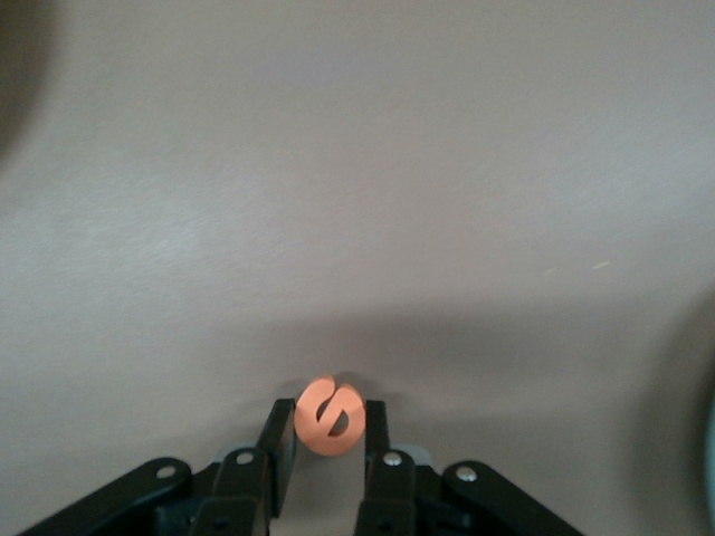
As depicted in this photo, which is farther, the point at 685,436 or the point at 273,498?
the point at 685,436

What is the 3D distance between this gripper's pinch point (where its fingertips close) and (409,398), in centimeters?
3.5

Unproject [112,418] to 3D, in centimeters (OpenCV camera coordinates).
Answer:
(-9.9, 5.9, 17.1)

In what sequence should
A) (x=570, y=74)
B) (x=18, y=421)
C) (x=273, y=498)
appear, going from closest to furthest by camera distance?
(x=273, y=498) → (x=18, y=421) → (x=570, y=74)

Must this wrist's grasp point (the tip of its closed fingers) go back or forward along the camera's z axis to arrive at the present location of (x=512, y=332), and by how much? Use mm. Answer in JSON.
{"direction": "forward", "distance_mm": 19}

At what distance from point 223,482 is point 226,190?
0.375 ft

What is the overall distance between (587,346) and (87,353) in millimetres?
207

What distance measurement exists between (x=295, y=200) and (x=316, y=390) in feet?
0.252

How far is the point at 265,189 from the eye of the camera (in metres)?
0.179

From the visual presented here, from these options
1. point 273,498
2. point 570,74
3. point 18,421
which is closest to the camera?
point 273,498

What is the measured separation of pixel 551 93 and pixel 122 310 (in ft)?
0.668

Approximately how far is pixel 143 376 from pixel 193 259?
2.01 inches

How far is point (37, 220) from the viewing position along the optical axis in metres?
0.172

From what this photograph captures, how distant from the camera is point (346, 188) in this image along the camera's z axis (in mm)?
181

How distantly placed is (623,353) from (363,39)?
6.91 inches

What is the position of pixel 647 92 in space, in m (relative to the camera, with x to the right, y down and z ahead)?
(0.128, -0.079, 0.191)

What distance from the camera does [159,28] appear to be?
17.9cm

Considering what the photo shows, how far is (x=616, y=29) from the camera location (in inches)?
7.54

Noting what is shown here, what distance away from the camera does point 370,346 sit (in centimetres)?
17.9

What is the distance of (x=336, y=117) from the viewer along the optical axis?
18.2 centimetres

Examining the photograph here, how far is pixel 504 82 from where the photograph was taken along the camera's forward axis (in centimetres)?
18.7

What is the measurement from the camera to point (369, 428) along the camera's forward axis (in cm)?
13.6

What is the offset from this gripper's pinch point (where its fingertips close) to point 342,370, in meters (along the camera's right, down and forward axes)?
(0.003, -0.018, 0.014)

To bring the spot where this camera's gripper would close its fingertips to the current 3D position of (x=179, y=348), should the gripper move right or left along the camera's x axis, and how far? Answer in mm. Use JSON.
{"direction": "left", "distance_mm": 62}

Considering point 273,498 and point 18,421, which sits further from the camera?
point 18,421

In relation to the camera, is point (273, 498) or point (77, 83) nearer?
point (273, 498)

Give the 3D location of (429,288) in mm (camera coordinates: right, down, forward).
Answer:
(29, 8, 182)
